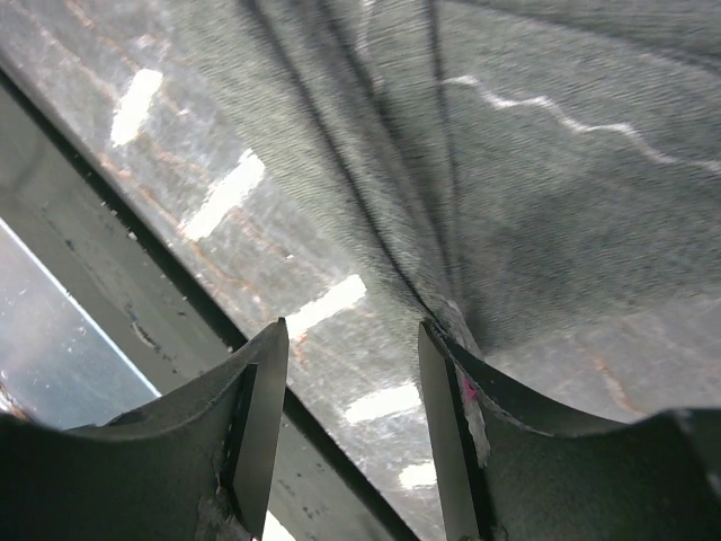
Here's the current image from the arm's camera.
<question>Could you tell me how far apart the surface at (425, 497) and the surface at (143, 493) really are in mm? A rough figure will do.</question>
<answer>241 mm</answer>
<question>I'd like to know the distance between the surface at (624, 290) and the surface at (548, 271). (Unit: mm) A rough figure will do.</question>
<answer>24 mm</answer>
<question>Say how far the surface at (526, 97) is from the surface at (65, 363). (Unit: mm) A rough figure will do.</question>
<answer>453 mm</answer>
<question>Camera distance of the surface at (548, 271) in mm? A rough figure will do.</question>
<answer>149 mm</answer>
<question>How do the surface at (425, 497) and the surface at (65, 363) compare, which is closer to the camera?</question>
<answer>the surface at (425, 497)</answer>
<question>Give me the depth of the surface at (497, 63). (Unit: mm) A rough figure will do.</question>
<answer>127 mm</answer>
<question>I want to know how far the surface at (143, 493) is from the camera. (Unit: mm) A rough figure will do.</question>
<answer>54 mm</answer>
